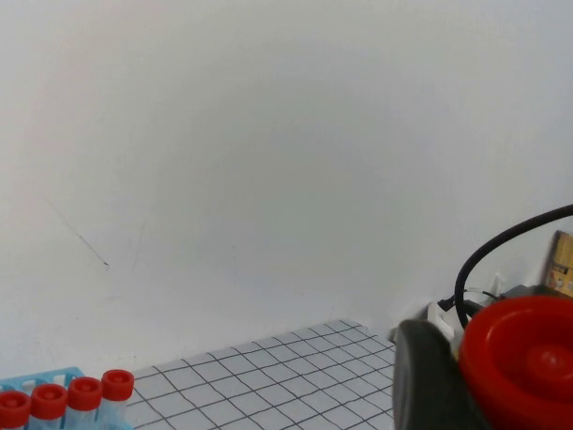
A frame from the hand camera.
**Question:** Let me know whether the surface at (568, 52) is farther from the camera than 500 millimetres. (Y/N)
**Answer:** Y

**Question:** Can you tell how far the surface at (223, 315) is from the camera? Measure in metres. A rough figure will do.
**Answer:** 0.81 metres

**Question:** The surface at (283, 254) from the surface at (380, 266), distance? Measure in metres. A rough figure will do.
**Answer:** 0.25 metres

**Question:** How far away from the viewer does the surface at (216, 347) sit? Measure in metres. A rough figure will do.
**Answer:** 0.83 metres

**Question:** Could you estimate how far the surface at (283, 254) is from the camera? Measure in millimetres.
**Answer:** 853 millimetres

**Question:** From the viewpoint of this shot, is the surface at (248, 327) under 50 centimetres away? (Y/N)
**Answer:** N

